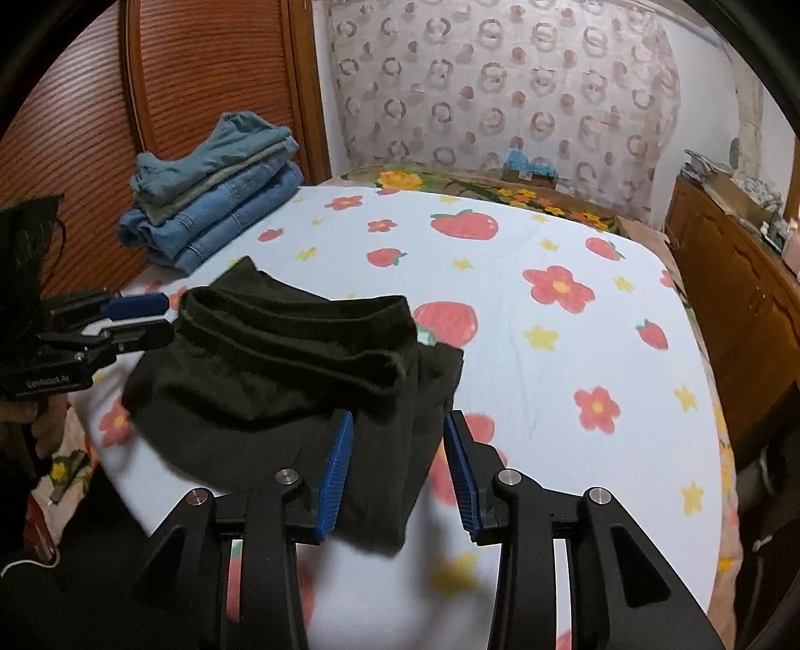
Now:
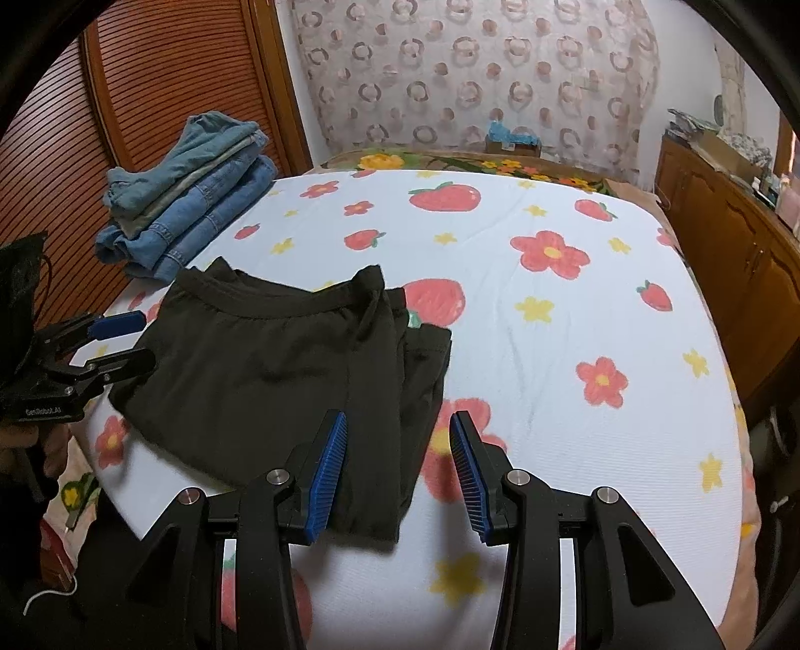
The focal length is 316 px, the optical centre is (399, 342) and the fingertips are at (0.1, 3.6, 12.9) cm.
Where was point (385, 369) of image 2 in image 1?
[404, 380]
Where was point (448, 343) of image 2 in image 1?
[460, 362]
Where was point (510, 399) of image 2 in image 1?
[513, 418]
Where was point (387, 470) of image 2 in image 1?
[397, 475]
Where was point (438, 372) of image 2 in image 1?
[450, 388]
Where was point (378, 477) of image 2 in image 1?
[393, 480]
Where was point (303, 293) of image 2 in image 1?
[325, 301]
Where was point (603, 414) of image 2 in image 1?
[596, 439]
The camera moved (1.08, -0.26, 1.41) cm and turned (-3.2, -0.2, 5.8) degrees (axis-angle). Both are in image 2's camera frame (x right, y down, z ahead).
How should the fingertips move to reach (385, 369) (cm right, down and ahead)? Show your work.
Match in image 1: (404, 380)
Lens distortion: small
Without the rotation = (404, 380) rotated by (3.2, 0.2, -5.8) degrees = (408, 361)
Shift in x = 408 - 385 = 23 px
Pixels from centre = 408 - 399 = 9 px
Depth = (focal length · move right - pixels from centre · move ahead) / shift = (316 · 1.08 - 9 · 1.41) / 23 = (341.28 - 12.69) / 23 = 328.59 / 23 = 14.3 cm
Right of the camera = (x - centre x) · depth / focal length = (385 - 399) · 14.3 / 316 = -0.6 cm
Down from the camera = (y - centre y) · depth / focal length = (369 - 342) · 14.3 / 316 = 1.2 cm
From the fingertips = (right, down, depth) - fingertips = (-0.6, 1.2, 14.3) - (0.1, 3.6, 12.9) = (-0.7, -2.4, 1.4) cm
Between the fingers? no
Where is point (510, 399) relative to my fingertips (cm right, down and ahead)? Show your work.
Match in image 1: (513, 418)
Lens distortion: too large to triangulate
Estimated depth ≈ 14.9 cm
Right of the camera ≈ 5.5 cm
Down from the camera ≈ 2.9 cm
From the fingertips = (right, down, depth) - fingertips = (5.5, 2.9, 14.9) - (0.1, 3.6, 12.9) = (5.4, -0.7, 2.0) cm
Between the fingers? no
